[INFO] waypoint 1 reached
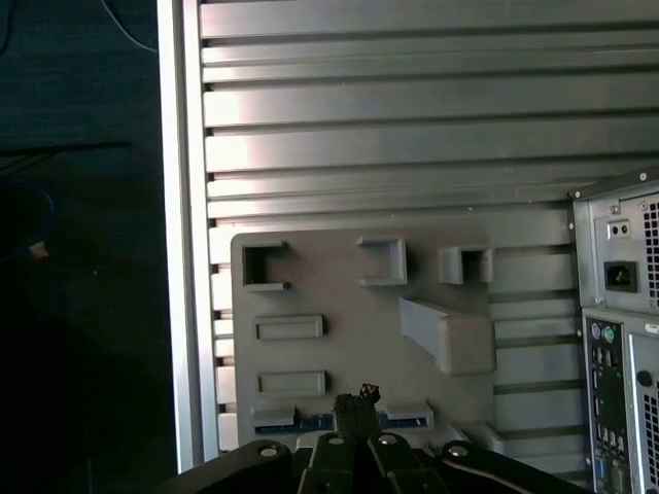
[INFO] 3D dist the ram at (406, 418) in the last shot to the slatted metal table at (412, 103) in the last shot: 264 mm.
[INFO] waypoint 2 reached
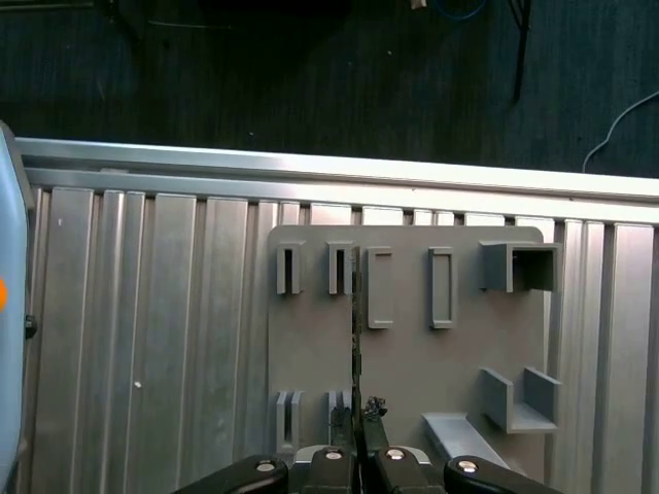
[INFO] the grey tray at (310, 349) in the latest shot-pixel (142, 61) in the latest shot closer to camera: The grey tray at (310, 349) in the latest shot.
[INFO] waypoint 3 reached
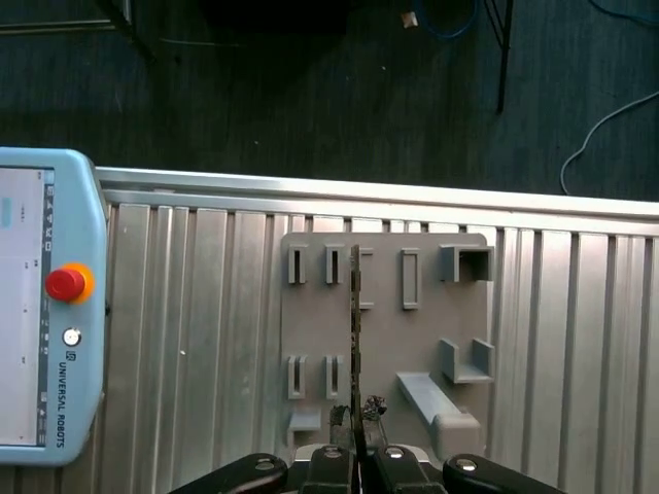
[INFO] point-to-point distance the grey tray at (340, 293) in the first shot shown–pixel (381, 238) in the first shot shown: 65 mm.
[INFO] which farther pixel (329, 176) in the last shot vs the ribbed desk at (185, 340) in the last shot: Pixel (329, 176) in the last shot.
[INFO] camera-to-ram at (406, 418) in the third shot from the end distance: 320 mm.
